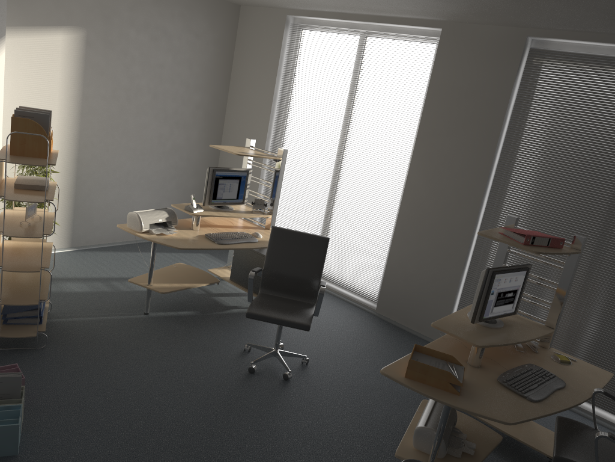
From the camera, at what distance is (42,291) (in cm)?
396

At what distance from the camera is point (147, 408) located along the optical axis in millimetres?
3478

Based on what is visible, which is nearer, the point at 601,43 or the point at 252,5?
the point at 601,43

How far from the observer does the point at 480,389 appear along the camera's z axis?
3.03 m

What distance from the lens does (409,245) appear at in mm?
5381

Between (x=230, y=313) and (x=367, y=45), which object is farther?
(x=367, y=45)

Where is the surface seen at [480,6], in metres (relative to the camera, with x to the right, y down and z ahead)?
(1.30, -1.68, 4.01)

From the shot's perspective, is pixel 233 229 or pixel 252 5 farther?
pixel 252 5

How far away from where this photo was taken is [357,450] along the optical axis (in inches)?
136

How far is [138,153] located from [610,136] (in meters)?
4.77

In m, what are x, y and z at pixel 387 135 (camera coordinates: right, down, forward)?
(0.84, -1.01, 5.65)

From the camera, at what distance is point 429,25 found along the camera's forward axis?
199 inches

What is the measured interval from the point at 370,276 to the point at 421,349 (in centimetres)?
277

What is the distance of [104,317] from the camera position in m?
4.54

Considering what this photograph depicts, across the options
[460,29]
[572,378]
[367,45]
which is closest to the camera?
[572,378]

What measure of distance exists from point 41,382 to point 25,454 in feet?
2.32

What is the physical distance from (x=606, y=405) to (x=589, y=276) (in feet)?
3.52

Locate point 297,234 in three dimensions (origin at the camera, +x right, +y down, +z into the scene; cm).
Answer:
(-8, 3, 435)

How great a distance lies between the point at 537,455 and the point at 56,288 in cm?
424

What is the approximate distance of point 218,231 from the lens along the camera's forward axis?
16.6 ft

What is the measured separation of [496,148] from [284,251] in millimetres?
2125

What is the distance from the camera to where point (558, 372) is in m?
3.43

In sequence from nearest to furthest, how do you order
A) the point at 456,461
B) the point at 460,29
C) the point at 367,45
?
the point at 456,461 → the point at 460,29 → the point at 367,45
